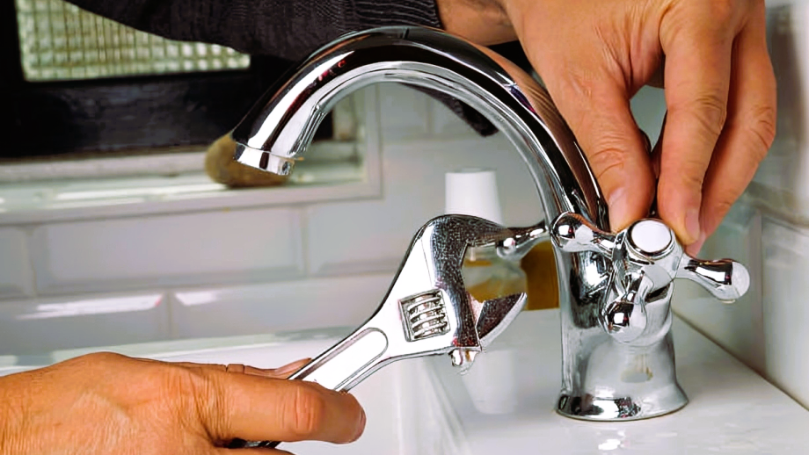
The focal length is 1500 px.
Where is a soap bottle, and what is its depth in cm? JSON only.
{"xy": [482, 258], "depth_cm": 72.6}
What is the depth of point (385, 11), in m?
0.662
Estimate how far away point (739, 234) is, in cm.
59.1
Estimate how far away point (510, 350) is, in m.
0.638
